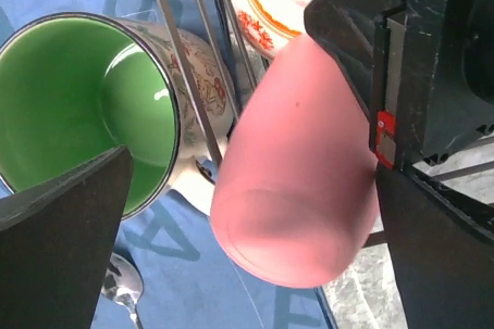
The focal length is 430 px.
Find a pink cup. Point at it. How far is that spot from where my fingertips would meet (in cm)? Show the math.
Where the fingertips would meet: at (251, 160), depth ≈ 14.9 cm
Pink cup: at (295, 204), depth ≈ 14.1 cm
Ahead = object depth - fingertip depth = 14.1 - 14.9 = -0.8 cm
Right of the fingertips ≈ 1.5 cm
Down from the fingertips ≈ 1.4 cm
Distance = √(ahead² + right² + down²) = √((-0.8)² + 1.5² + 1.4²) = 2.2 cm
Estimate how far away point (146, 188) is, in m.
0.202
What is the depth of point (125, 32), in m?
0.186
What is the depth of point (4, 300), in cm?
8.0
